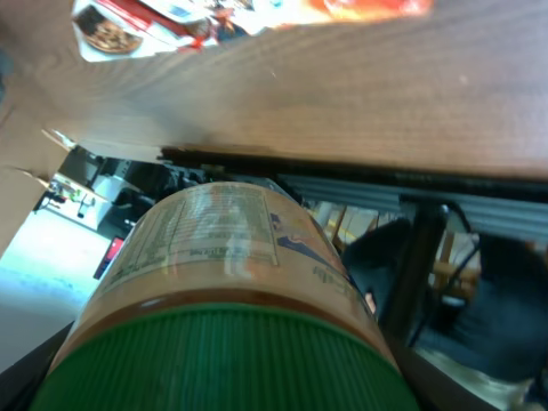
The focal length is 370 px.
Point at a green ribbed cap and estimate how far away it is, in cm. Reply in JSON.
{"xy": [206, 357], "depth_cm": 5.6}
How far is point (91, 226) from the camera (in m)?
4.499
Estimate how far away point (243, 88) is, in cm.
30.0
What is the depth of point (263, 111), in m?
0.321
